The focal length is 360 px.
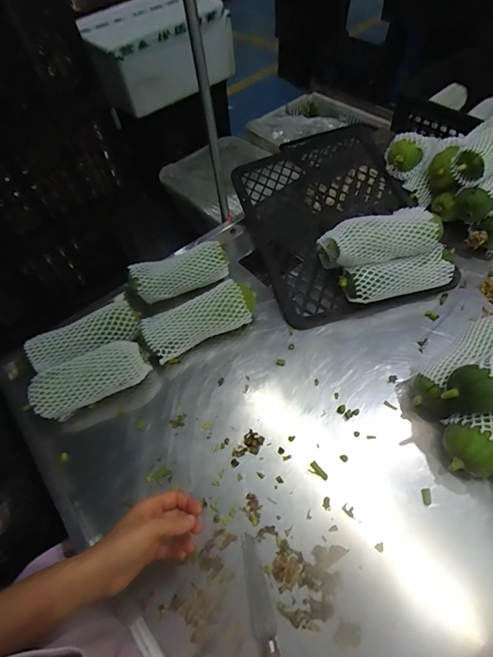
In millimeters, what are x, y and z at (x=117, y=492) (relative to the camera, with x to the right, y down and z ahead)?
(-185, 236, 511)

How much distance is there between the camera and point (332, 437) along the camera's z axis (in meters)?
0.547

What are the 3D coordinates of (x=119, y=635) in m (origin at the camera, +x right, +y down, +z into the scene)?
(-0.137, 0.330, 0.382)

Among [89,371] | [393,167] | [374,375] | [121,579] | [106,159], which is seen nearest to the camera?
[121,579]

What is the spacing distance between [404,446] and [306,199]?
1.854ft

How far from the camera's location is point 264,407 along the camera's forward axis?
57.7 centimetres

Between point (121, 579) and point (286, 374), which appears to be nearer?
point (121, 579)

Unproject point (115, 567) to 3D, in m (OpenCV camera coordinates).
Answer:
(-0.129, 0.236, 0.352)

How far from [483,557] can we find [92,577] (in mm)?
464

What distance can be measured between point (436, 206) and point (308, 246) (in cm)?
27.8

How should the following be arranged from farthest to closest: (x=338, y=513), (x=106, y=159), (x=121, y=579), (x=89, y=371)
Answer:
1. (x=106, y=159)
2. (x=89, y=371)
3. (x=338, y=513)
4. (x=121, y=579)

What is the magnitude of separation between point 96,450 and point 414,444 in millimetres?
489

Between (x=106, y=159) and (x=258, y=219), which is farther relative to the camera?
(x=106, y=159)

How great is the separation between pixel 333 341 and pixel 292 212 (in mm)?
340

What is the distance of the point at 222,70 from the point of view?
152.8 cm

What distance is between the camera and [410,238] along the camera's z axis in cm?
60.9

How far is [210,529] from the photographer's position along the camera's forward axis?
0.488m

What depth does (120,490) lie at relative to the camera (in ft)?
1.683

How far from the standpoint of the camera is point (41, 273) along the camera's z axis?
112.5 cm

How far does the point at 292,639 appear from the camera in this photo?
418mm

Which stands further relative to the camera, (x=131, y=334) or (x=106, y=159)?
(x=106, y=159)

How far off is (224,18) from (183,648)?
6.217 ft

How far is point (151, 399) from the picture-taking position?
0.640 metres
